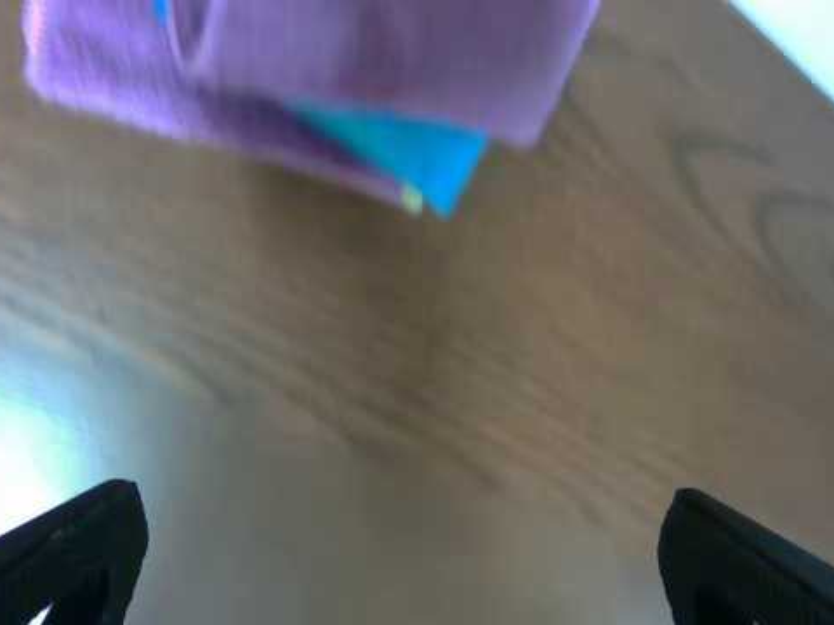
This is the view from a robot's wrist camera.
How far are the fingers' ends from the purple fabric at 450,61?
0.149m
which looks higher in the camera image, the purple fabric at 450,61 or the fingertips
the purple fabric at 450,61
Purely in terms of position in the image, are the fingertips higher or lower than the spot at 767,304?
lower
